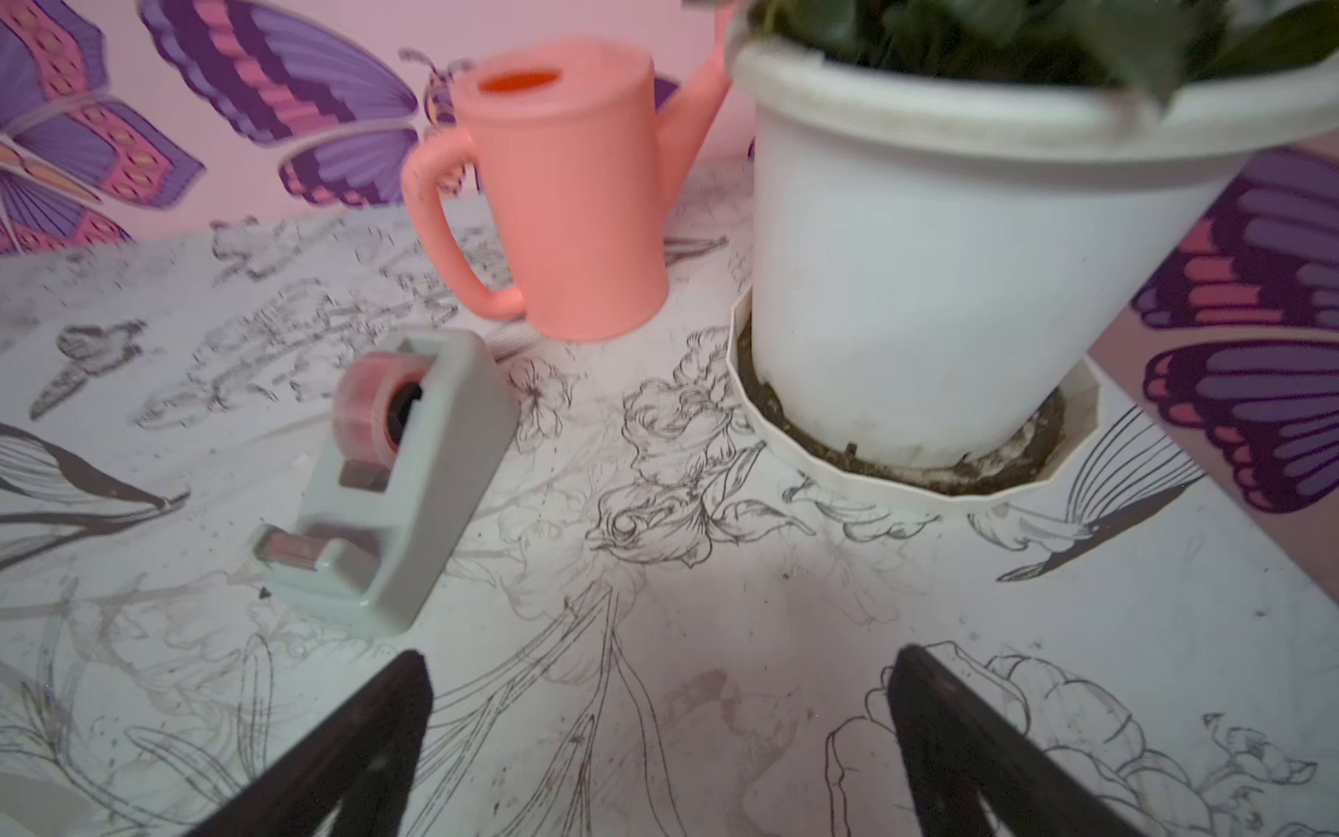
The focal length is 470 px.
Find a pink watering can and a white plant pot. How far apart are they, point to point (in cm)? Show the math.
Pink watering can: at (572, 204), depth ≈ 22.4 cm
White plant pot: at (934, 275), depth ≈ 13.5 cm
Difference in the image plane ≈ 13.2 cm
Depth difference = 22.4 − 13.5 = 8.9 cm
Total distance = √(difference in the image plane² + depth difference²) = √(13.2² + 8.9²) = 15.9 cm
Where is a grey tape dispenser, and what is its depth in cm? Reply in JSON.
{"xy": [392, 493], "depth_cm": 18.0}
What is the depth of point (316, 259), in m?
0.36
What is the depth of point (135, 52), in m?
0.33
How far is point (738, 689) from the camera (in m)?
0.16
